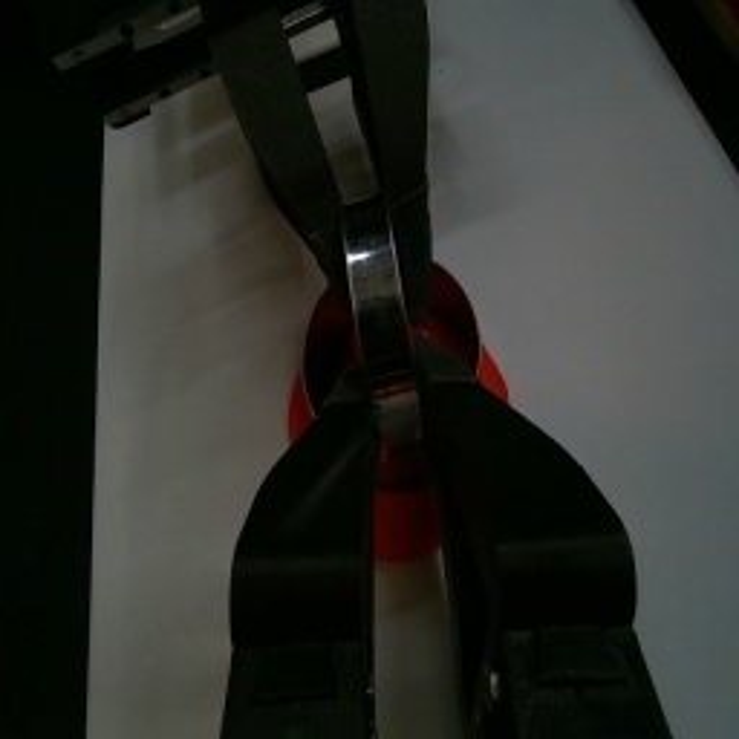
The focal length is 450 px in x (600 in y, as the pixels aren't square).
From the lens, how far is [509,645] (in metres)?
0.069

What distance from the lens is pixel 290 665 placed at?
0.225ft

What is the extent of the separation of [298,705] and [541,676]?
0.036 meters

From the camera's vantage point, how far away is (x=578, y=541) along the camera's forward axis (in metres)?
0.072

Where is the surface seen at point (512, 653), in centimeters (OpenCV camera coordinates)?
(2.2, 3.2, 6.8)

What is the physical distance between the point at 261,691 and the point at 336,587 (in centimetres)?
1.5

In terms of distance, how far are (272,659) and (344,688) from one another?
1.2 centimetres

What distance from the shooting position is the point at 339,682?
6.7 centimetres

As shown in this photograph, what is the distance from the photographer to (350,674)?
0.068 m

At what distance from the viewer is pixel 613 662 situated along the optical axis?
0.067m

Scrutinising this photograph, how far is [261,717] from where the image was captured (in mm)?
64

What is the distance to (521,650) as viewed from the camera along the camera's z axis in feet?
0.225

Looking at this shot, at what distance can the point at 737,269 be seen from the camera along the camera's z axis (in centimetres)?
16.5

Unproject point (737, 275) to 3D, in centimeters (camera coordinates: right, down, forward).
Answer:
(13.6, -2.6, 16.4)

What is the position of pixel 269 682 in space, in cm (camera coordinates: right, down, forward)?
(-1.4, 3.5, 6.7)
